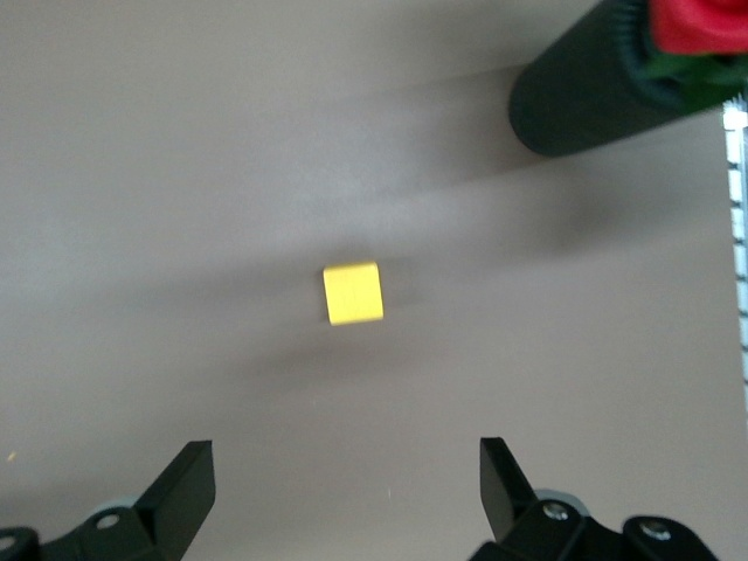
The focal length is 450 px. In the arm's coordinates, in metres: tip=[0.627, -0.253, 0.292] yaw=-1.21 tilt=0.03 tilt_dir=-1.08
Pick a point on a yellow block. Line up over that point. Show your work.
Yellow block: pixel (352, 285)
Going straight down, the gripper lands at: (353, 317)
Error right in the image ≈ -0.001 m
Error up in the image ≈ 0.029 m
Image right, in the arm's axes = (cos(yaw), sin(yaw)) = (cos(-1.21), sin(-1.21)) = (0.353, -0.936)
Image up, in the arm's axes = (-sin(yaw), cos(yaw)) = (0.936, 0.353)
Move = error right × image right + error up × image up = -0.001 × (0.353, -0.936) + 0.029 × (0.936, 0.353) = (0.027, 0.011) m
Goal = tip + move = (0.627, -0.253) + (0.027, 0.011) = (0.654, -0.242) m
Distance to move = √(0.027² + 0.011²) = 0.029 m
Lined up before moving (within 0.02 m)? 0.029 ≥ 0.02, so no
